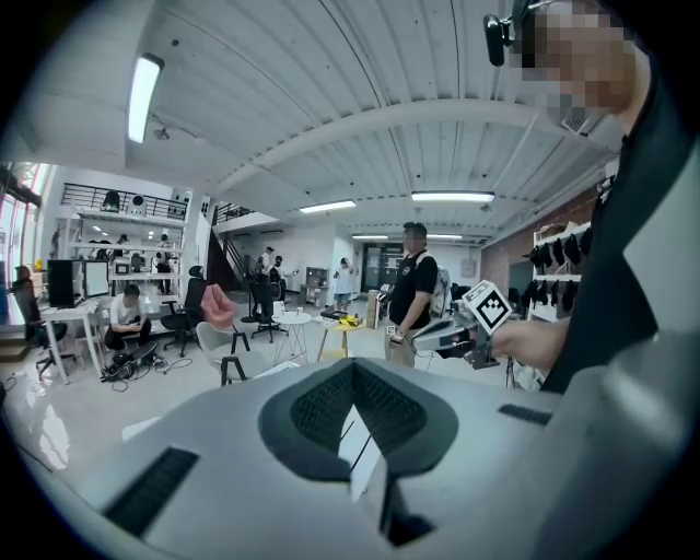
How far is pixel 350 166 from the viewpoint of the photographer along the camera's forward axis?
2262mm

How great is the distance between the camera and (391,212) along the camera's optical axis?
157.93 inches

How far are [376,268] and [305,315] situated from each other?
145.66 inches

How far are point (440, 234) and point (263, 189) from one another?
4.656 meters

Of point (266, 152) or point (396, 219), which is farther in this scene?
point (396, 219)

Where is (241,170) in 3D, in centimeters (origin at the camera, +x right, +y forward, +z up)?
(-181.6, 213.8, 180.1)

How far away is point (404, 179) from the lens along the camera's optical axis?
2462mm

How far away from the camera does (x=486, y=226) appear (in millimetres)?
3818

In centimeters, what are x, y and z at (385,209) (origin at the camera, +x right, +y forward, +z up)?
(84.7, 382.9, 170.5)

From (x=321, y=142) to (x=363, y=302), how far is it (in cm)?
453.4

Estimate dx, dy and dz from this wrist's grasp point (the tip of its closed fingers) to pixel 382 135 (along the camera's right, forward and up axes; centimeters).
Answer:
(35.4, 142.9, 172.3)

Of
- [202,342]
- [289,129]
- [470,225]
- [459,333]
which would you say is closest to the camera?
[459,333]

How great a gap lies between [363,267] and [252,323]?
3.644 metres

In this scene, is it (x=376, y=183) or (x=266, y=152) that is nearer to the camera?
(x=266, y=152)

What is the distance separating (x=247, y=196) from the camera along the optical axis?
10.569 feet

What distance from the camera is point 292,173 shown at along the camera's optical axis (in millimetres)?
2471

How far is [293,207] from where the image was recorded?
3.999 metres

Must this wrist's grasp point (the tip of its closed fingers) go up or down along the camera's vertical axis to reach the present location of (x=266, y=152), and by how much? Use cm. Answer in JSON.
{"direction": "up", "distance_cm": 183.3}

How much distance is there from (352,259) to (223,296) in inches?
151.25

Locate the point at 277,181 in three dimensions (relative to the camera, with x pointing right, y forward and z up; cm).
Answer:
(-139.4, 270.2, 185.1)

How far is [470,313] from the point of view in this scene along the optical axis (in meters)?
0.262

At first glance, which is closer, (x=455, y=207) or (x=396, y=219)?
(x=455, y=207)

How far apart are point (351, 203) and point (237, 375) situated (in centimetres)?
280.0

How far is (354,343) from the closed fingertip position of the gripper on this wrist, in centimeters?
291.4

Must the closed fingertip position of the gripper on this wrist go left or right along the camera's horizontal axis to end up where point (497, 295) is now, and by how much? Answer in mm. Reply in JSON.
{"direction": "right", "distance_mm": 249}

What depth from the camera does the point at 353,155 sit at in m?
1.987

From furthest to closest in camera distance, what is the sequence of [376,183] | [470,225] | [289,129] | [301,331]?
[470,225]
[301,331]
[376,183]
[289,129]
